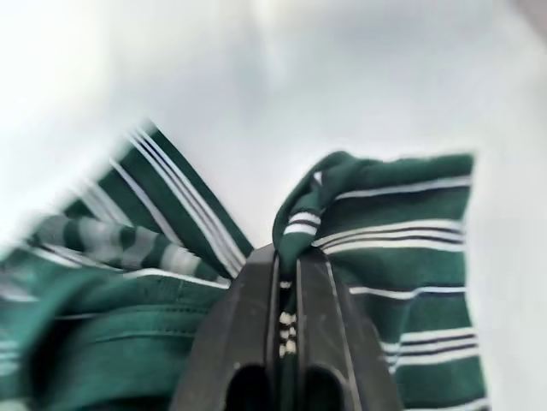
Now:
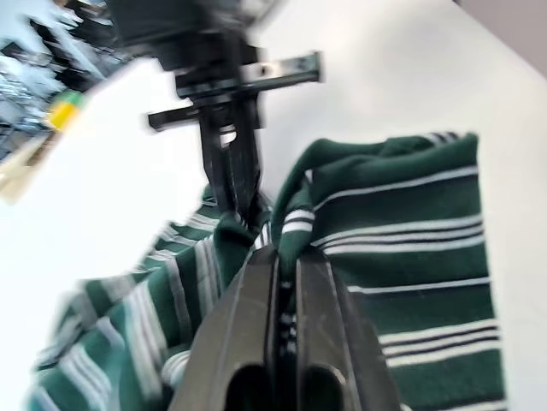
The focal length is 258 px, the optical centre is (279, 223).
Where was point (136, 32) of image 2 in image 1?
out of view
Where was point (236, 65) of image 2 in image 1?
out of view
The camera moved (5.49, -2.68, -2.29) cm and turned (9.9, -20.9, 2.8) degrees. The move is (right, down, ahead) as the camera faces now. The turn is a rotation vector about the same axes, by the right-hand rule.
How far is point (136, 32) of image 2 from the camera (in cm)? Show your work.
In image 1: out of view, so can't triangulate
Depth ≈ 10.8 cm
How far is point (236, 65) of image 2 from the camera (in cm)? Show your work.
In image 1: out of view, so can't triangulate
Depth ≈ 14.1 cm
